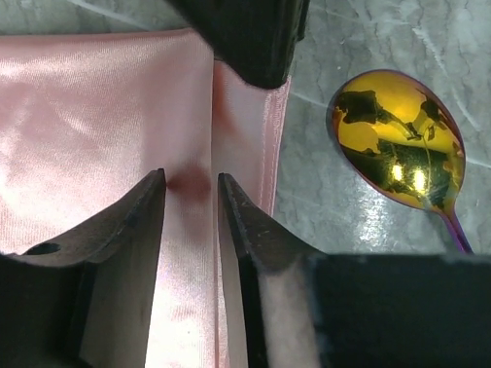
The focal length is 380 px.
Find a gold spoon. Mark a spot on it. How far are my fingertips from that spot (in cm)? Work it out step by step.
Where the fingertips would meet: at (190, 182), depth ≈ 14.9 cm
Gold spoon: at (397, 139), depth ≈ 13.8 cm
Ahead = object depth − fingertip depth = 13.8 − 14.9 = -1.1 cm
Right of the fingertips ≈ 7.6 cm
Down from the fingertips ≈ -1.7 cm
Total distance = √(ahead² + right² + down²) = √((-1.1)² + 7.6² + (-1.7)²) = 7.9 cm
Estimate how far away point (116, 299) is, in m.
0.073
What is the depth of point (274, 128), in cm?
15.6
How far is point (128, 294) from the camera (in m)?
0.084
